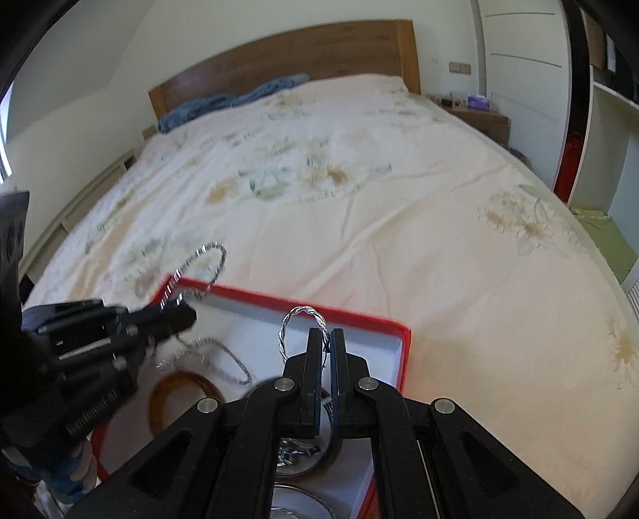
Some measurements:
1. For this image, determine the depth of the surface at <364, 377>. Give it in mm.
82
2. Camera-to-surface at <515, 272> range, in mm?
161
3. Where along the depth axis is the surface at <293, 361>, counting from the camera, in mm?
96
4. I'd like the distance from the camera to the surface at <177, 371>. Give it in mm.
169
